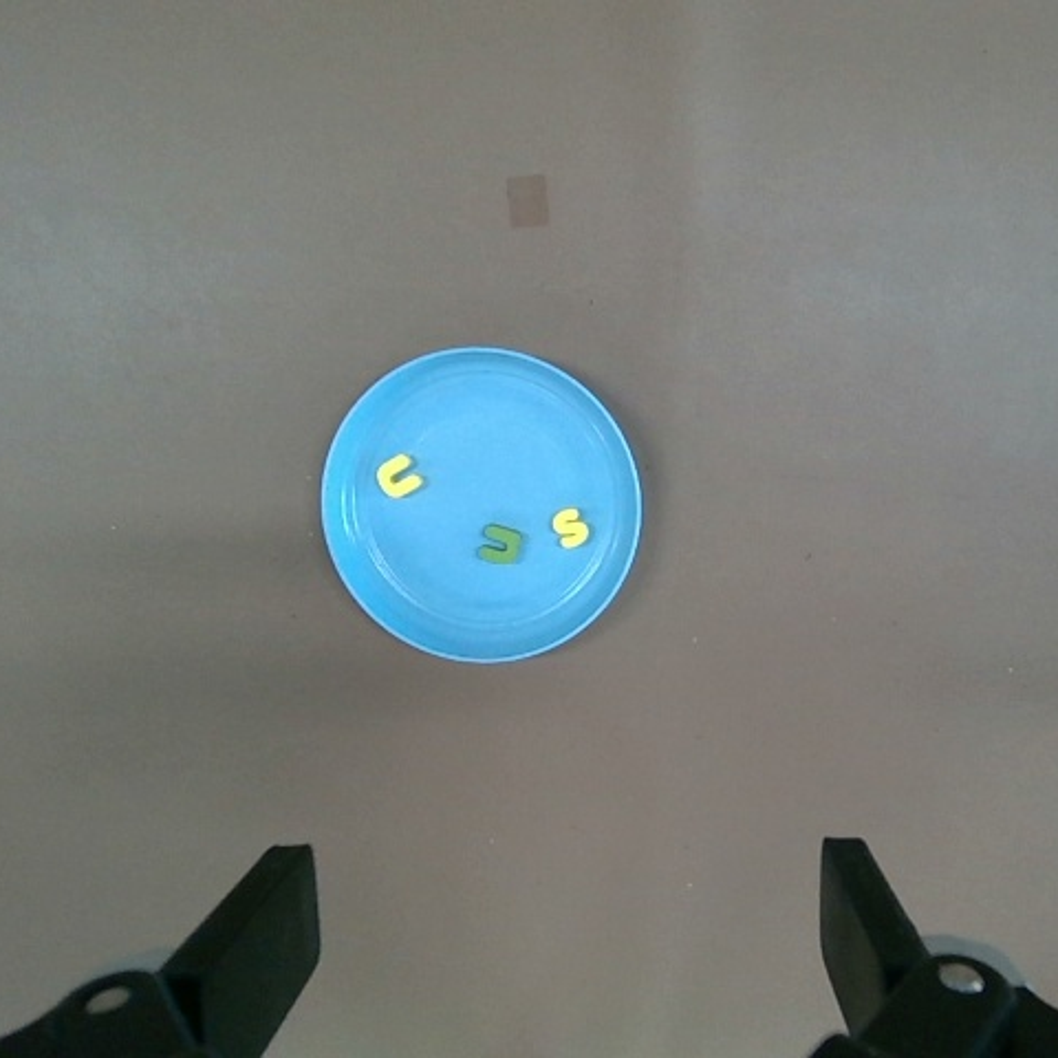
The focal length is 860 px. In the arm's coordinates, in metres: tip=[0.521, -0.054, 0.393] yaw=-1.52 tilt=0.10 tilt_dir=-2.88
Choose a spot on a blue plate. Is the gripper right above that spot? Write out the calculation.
Blue plate: pixel (448, 620)
Spot straight below the gripper: (598, 521)
Offset right in the picture ≈ -0.100 m
Offset up in the picture ≈ -0.063 m
Picture right, in the arm's axes = (cos(yaw), sin(yaw)) = (cos(-1.52), sin(-1.52)) = (0.051, -0.999)
Picture up, in the arm's axes = (-sin(yaw), cos(yaw)) = (0.999, 0.051)
Move = offset right × picture right + offset up × picture up = -0.100 × (0.051, -0.999) + (-0.063) × (0.999, 0.051) = (-0.068, 0.097) m
Target = tip + move = (0.521, -0.054) + (-0.068, 0.097) = (0.453, 0.043) m
Length of the move = √((-0.068)² + 0.097²) = 0.118 m
Lined up (within 0.02 m)? 0.118 ≥ 0.02, so no
